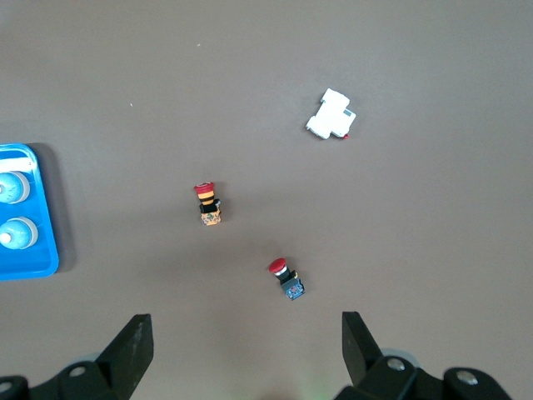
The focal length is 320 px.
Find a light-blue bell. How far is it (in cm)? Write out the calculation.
Location: (19, 233)
Edges: (19, 217), (19, 248)
Span in the image = 248 - 217 = 31 px
Actual span ≈ 6.0 cm
Distance = focal length * actual span / span in the image = 320 * 6.0 / 31 = 61.9 cm
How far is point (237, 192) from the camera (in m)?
0.621
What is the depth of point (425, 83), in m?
0.573
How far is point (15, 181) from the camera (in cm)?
60.1
